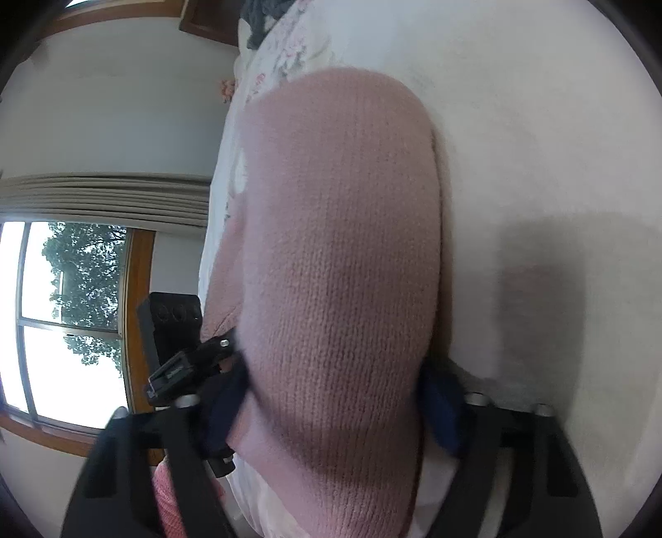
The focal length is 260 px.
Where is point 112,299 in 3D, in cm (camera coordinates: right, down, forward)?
(-128.9, 10.3, 108.2)

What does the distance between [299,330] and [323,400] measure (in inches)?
1.03

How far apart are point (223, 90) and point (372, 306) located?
1852mm

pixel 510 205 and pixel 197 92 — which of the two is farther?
pixel 197 92

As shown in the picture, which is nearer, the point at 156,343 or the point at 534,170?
the point at 534,170

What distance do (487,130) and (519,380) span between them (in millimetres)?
92

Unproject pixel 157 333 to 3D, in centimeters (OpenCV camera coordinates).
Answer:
(-16.2, 4.7, 19.2)

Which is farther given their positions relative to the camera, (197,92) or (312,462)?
(197,92)

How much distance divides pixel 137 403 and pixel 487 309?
1.72 meters

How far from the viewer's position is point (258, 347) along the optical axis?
94mm

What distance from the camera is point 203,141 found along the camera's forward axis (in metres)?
1.19

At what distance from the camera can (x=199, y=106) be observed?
1167 mm

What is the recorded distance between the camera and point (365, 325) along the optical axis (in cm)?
8.4

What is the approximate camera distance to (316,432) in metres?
0.08

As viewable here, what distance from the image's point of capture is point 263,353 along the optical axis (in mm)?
92

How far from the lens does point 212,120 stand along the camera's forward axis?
3.996ft

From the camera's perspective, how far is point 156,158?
104.0 centimetres
